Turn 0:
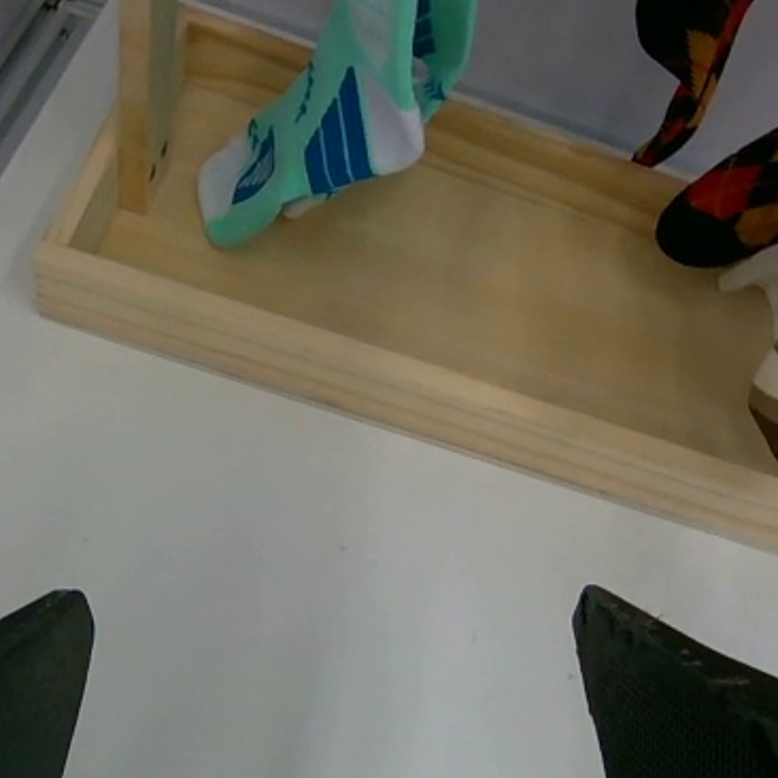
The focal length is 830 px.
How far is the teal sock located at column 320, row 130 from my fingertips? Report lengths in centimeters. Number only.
32.9
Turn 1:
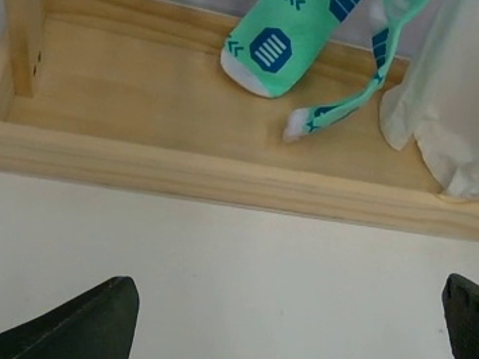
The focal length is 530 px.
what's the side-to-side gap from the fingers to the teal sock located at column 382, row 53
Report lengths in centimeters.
right by 9.1
